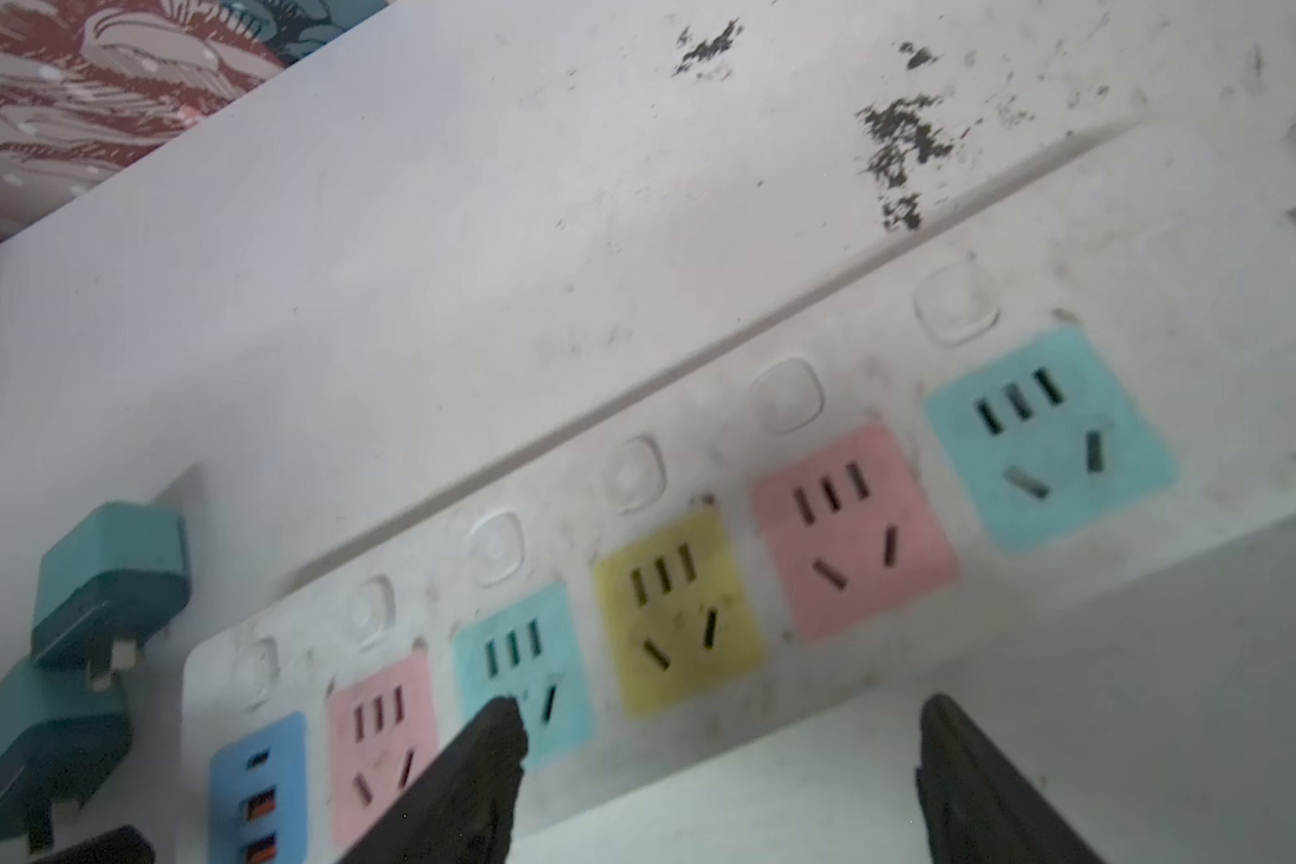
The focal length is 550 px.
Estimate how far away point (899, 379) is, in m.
0.121
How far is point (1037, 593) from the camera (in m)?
0.101
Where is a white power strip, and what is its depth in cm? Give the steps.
Position in the image: (817, 589)
Edges: (694, 370), (837, 701)
Apparent span = sqrt((837 - 694)^2 + (701 - 370)^2) = 361 px
True span: about 7.6 cm
Depth = focal length * true span / apparent span = 550 * 7.6 / 361 = 11.6 cm
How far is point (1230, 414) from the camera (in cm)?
9.9
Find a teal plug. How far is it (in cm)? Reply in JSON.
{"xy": [117, 568], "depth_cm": 20.1}
